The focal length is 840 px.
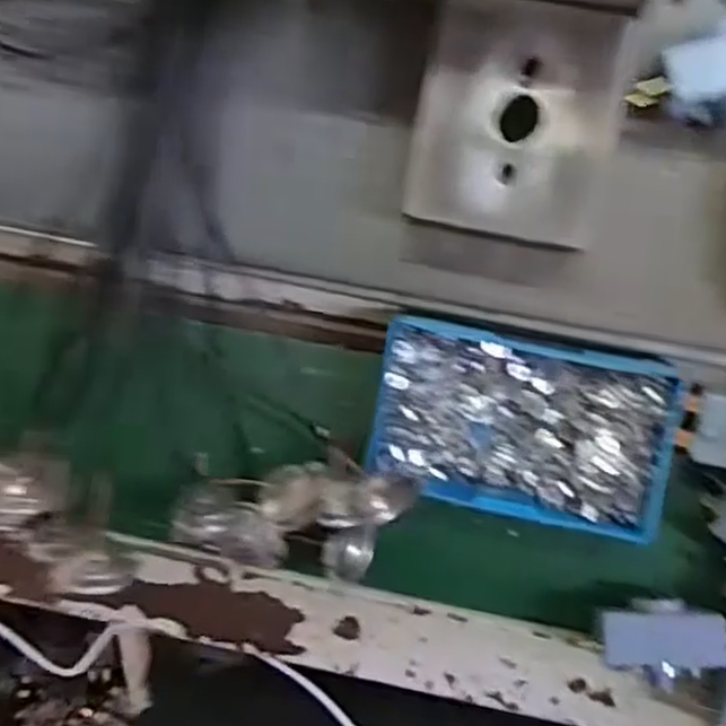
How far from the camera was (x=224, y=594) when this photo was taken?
369mm

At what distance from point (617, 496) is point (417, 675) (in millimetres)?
117

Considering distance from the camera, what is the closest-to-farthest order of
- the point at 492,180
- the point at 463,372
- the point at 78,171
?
1. the point at 492,180
2. the point at 463,372
3. the point at 78,171

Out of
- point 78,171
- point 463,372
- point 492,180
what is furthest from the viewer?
point 78,171

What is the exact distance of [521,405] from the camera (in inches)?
13.51

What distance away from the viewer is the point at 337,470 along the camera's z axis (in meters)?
0.337

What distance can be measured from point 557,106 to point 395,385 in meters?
0.124

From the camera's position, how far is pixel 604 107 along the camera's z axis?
28.5 cm

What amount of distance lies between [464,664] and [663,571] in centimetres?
9.3

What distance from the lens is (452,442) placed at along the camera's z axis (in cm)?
34.9

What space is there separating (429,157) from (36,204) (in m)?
0.181

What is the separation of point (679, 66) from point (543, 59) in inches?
1.78

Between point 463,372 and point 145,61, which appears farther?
point 463,372

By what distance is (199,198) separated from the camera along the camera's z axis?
0.321 metres

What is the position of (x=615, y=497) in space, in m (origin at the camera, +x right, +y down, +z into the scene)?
(0.099, 0.053, 0.327)

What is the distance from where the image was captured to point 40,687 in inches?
35.48

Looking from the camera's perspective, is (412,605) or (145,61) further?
(412,605)

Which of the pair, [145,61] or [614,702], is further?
[614,702]

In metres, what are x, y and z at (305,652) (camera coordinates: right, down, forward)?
(-0.025, 0.126, 0.367)

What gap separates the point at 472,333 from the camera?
336mm

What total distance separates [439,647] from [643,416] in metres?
0.130

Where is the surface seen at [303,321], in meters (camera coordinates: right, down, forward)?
(-0.025, -0.017, 0.349)

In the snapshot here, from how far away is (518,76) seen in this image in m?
0.288
